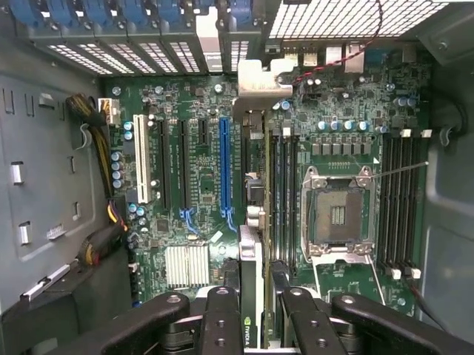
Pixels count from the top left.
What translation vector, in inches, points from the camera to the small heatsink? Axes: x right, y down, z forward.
(-2.0, 3.5, 12.0)
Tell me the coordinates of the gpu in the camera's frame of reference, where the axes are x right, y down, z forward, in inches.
(0.4, 1.3, 5.7)
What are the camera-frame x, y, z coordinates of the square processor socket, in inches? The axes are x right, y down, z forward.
(4.2, 1.4, 12.0)
